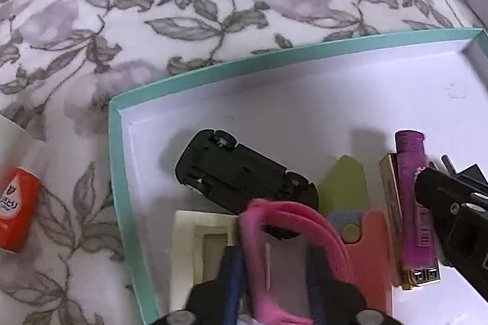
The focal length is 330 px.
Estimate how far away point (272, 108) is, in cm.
20.7
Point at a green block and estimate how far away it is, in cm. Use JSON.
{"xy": [346, 178], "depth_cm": 17.9}
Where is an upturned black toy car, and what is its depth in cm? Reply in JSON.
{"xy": [240, 172], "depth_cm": 16.6}
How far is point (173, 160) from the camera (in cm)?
19.2
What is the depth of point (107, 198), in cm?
18.3
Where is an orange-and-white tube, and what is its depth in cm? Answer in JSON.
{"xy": [12, 205], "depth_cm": 15.7}
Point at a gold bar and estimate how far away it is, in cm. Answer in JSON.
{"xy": [394, 226], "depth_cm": 17.8}
